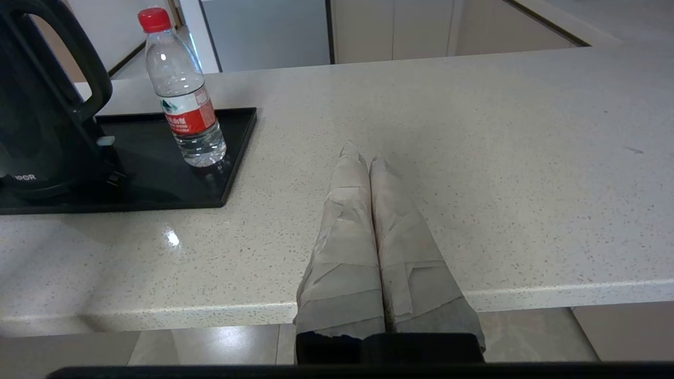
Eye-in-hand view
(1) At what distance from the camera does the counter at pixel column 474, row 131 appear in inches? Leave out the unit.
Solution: 19.8
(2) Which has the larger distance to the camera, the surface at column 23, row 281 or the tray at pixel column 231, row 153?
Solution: tray at pixel column 231, row 153
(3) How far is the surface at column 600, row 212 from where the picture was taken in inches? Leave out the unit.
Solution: 14.9
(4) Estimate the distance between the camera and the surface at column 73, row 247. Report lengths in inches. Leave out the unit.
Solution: 15.3
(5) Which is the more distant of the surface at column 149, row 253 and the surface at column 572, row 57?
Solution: surface at column 572, row 57
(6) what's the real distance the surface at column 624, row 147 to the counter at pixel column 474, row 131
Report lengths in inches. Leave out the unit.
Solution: 7.8
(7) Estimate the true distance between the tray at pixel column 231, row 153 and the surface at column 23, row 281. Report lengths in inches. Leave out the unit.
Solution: 10.8
